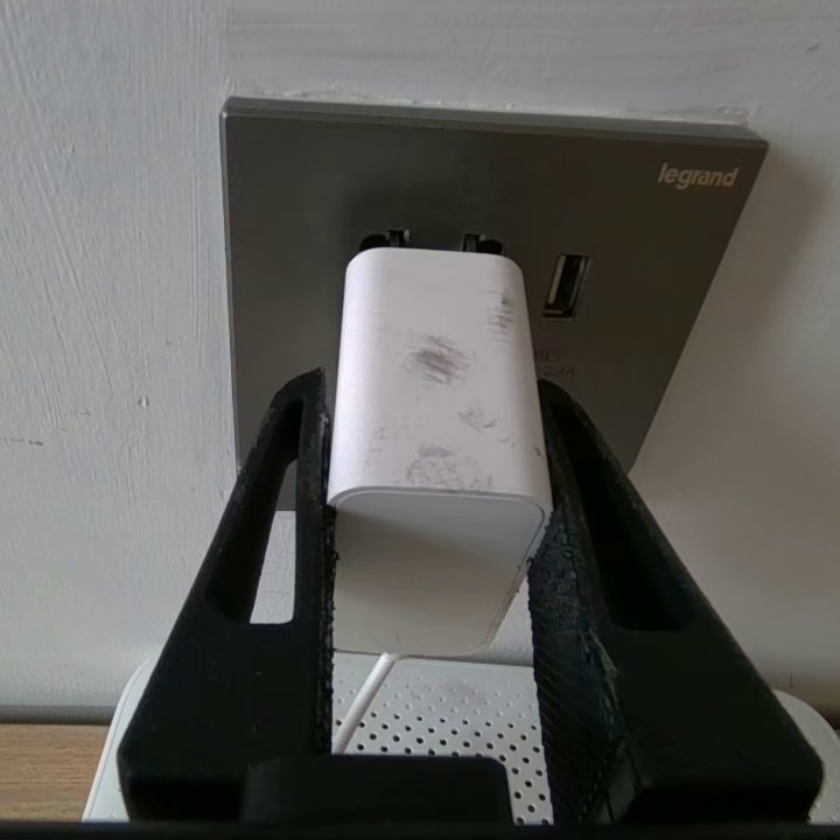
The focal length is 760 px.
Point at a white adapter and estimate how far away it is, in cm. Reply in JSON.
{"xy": [436, 397], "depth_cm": 10.7}
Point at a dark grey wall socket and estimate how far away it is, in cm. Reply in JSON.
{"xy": [308, 235], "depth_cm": 13.1}
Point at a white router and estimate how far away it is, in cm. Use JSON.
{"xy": [449, 725], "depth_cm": 21.5}
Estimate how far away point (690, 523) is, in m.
0.19
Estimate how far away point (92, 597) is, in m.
0.21
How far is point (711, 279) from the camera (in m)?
0.14
